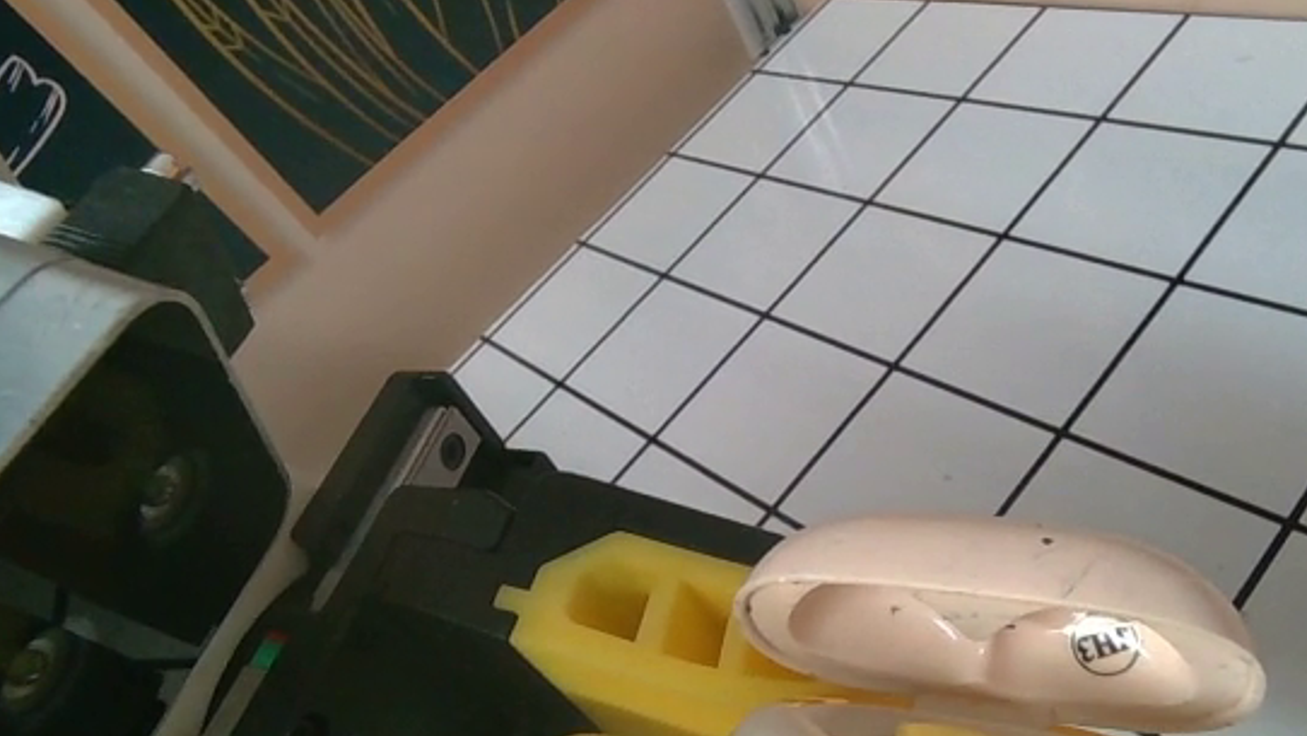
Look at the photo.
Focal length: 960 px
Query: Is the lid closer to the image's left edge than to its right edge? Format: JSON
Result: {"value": "no"}
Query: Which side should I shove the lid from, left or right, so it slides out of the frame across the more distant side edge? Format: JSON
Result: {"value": "right"}
